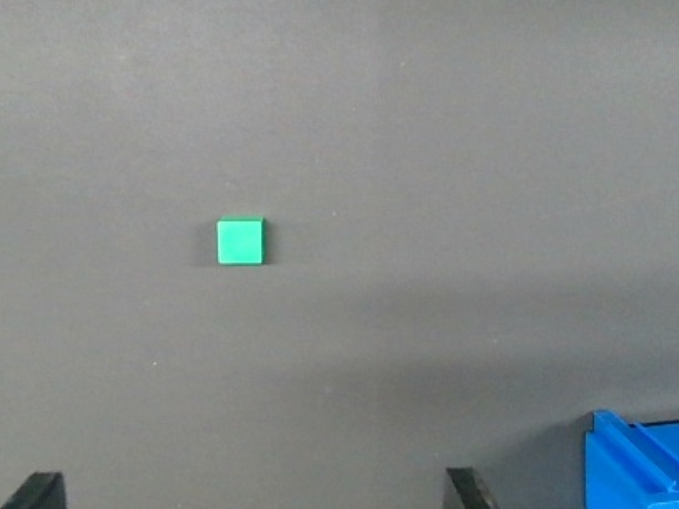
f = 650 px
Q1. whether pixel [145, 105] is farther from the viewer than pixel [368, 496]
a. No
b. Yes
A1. a.

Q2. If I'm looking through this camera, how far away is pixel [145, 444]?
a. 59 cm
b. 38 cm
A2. a.

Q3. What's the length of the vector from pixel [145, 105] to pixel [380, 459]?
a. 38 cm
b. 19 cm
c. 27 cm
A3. a.

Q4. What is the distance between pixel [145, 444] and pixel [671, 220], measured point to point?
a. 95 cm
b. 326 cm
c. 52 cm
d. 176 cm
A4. c.

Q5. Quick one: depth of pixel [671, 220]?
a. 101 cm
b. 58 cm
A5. b.

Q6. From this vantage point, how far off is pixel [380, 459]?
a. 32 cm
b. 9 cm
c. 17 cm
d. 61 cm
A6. d.

